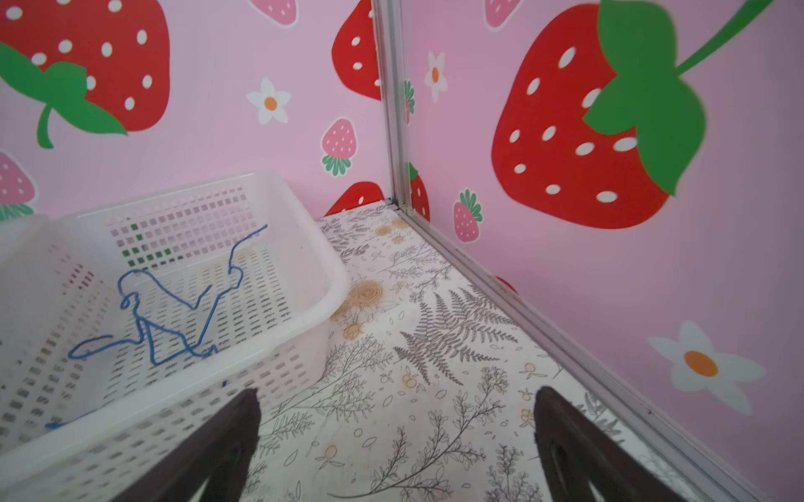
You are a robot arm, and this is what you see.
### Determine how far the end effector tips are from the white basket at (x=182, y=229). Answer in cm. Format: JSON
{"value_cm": 43.5}

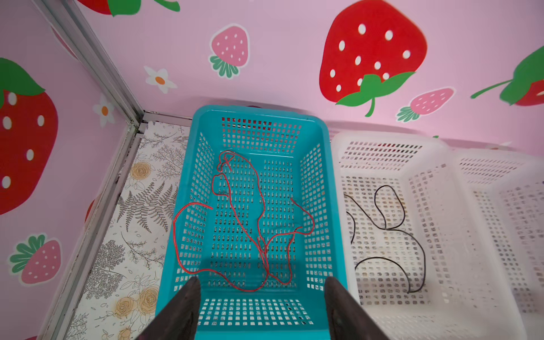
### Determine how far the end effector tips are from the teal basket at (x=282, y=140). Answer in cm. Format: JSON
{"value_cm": 36.1}

